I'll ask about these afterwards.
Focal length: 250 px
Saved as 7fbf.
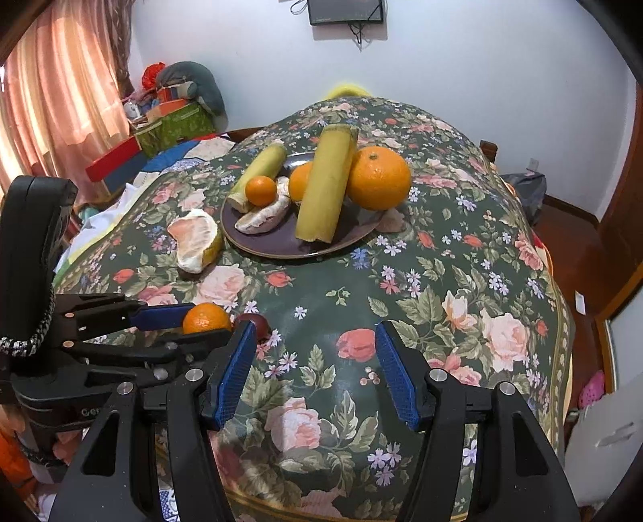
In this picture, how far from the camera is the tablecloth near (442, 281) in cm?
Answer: 19.8cm.
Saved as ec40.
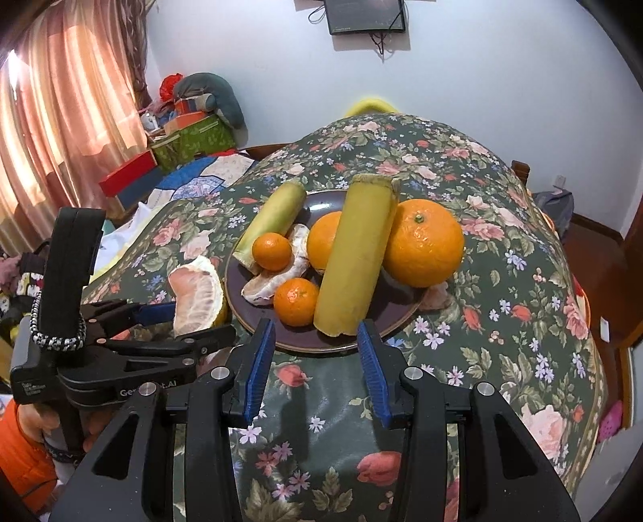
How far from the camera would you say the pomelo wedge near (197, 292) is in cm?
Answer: 20.7cm.
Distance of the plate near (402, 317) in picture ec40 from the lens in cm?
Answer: 16.6cm.
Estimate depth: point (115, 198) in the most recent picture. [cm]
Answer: 80.2cm.
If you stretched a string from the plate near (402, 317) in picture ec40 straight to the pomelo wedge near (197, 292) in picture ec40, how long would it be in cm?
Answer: 17.3cm.
